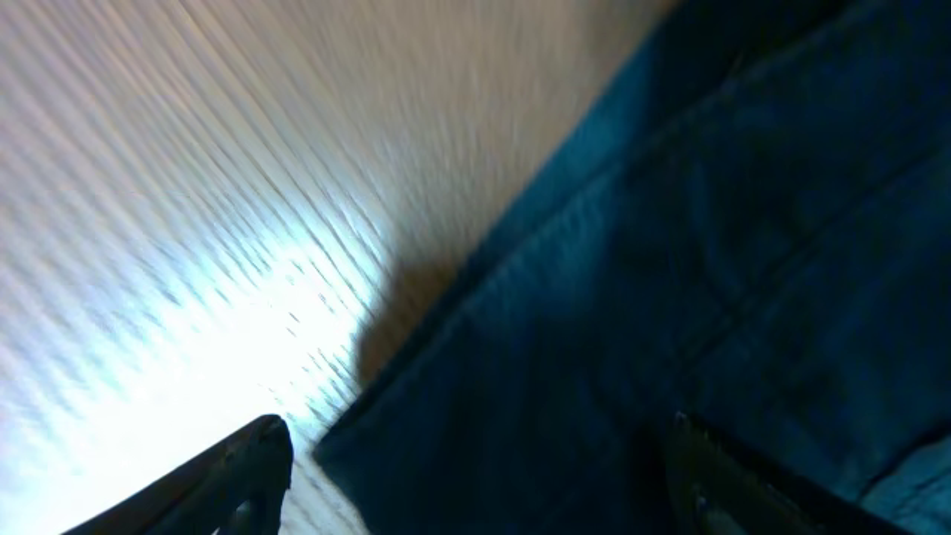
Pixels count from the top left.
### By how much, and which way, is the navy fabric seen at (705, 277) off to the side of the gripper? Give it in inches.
2.2 in right, roughly.

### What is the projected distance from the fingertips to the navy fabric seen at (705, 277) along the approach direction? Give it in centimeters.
Looks like 3.6 cm.

